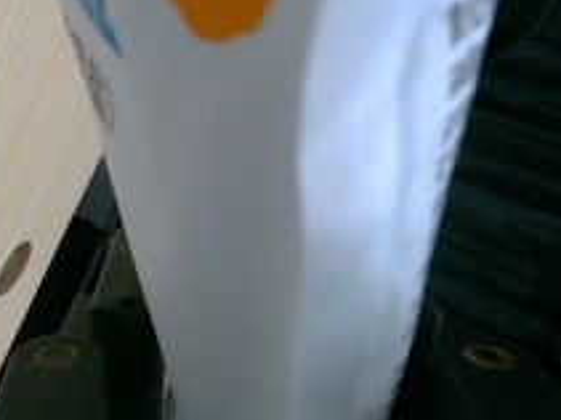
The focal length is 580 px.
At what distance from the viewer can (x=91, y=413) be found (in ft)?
0.197

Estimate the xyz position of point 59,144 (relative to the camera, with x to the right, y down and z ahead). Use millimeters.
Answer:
(-164, -49, 411)

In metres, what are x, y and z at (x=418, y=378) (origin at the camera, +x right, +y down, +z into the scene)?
(0.018, 0.023, 0.081)

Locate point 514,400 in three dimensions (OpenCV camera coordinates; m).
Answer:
(0.026, 0.021, 0.069)

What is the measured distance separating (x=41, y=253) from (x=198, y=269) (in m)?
0.467

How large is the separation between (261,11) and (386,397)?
51 millimetres

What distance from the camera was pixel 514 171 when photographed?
70.60 inches

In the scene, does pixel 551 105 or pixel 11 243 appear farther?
pixel 551 105

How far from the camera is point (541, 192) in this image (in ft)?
5.912

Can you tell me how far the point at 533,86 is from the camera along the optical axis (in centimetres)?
183.7

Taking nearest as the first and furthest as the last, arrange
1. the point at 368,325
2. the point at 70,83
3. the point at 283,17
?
the point at 283,17, the point at 368,325, the point at 70,83

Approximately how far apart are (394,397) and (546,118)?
6.227 ft

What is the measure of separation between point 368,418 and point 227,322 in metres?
0.025

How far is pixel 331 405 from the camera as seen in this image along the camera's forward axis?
0.230 ft

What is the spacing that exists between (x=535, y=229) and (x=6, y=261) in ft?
5.486

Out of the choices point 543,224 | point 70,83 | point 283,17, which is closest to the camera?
point 283,17

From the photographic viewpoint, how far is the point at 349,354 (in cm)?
6.6

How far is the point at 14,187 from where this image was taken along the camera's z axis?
0.370m

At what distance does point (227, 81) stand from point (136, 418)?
0.054 m

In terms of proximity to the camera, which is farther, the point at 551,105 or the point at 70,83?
the point at 551,105

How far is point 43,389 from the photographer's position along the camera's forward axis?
0.062 meters

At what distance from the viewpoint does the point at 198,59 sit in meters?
0.047
